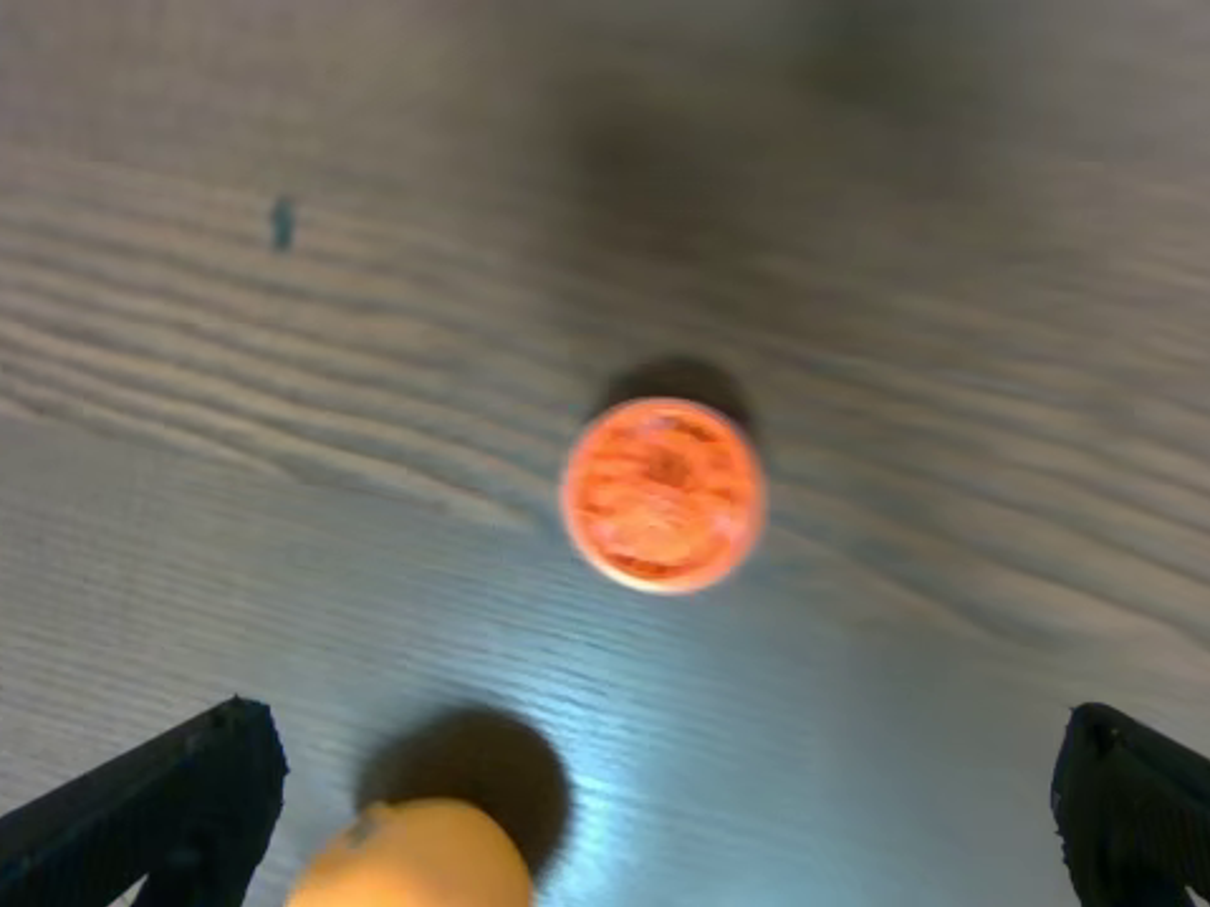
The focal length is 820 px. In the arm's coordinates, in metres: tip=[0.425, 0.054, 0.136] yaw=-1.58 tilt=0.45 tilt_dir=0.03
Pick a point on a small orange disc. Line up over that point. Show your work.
Small orange disc: pixel (663, 493)
Where the gripper would land: (660, 577)
Offset right in the picture: about 0.000 m
Offset up in the picture: about 0.023 m
Picture right, in the arm's axes = (cos(yaw), sin(yaw)) = (cos(-1.58), sin(-1.58)) = (-0.009, -1.000)
Picture up, in the arm's axes = (-sin(yaw), cos(yaw)) = (1.000, -0.009)
Move = offset right * picture right + offset up * picture up = 0.000 * (-0.009, -1.000) + 0.023 * (1.000, -0.009) = (0.023, 0.000) m
New position = tip + move = (0.425, 0.054) + (0.023, 0.000) = (0.448, 0.054) m
Length of the move = sqrt(0.023^2 + 0.000^2) = 0.023 m
Lined up to begin with (within 0.02 m)? 0.023 >= 0.02, so no
